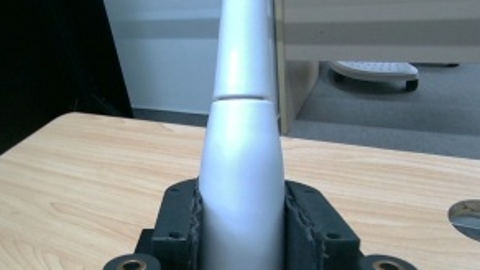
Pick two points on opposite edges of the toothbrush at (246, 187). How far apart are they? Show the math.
True size ≈ 2.2 cm
Edges: (199, 187), (283, 187)
Apparent size = 283 - 199 = 84 px
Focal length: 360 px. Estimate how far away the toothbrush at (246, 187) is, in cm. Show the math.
Depth = focal length * true size / apparent size = 360 * 2.2 / 84 = 9.4 cm
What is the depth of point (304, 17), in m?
1.20
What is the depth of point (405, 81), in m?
1.69
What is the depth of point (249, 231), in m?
0.09
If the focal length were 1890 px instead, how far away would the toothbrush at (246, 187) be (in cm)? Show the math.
Depth = focal length * true size / apparent size = 1890 * 2.2 / 84 = 49.5 cm
